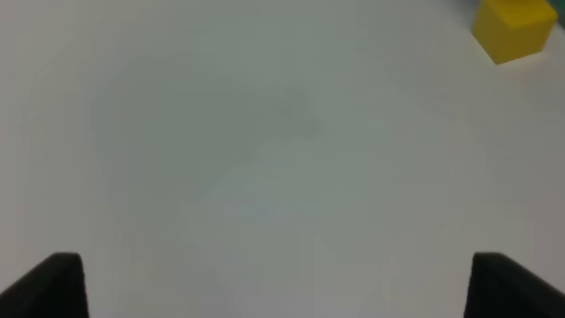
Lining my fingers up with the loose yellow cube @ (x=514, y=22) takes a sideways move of 0.176 m right.
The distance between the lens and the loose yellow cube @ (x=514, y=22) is 0.414 m.
